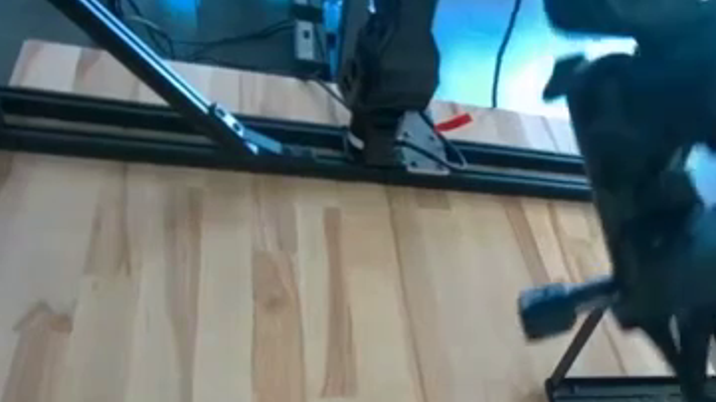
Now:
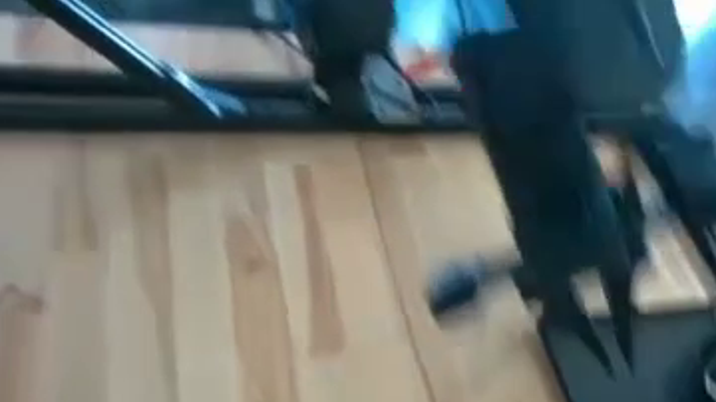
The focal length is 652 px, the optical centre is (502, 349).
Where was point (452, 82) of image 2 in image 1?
[482, 142]
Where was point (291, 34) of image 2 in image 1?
[333, 85]
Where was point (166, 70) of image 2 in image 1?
[212, 109]
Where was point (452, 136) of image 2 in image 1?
[475, 194]
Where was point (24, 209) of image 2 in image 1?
[64, 231]
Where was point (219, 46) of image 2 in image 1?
[263, 92]
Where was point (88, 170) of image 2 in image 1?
[128, 198]
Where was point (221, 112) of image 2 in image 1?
[260, 152]
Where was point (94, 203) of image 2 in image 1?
[130, 230]
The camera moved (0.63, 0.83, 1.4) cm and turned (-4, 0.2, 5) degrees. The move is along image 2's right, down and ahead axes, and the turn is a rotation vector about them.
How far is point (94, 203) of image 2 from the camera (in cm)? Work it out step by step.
Same point in image 1: (130, 230)
Lens distortion: small
Without the rotation = (130, 230) rotated by (4, -0.2, -5) degrees = (111, 216)
Shift in x = 111 − 94 = 17 px
Pixels from centre = 111 − 502 = -391 px
Depth = (focal length × move right − pixels from centre × move ahead) / shift = (652 × 0.63 − (-391) × 1.4) / 17 = (410.76 − (-547.4)) / 17 = 958.16 / 17 = 56.4 cm
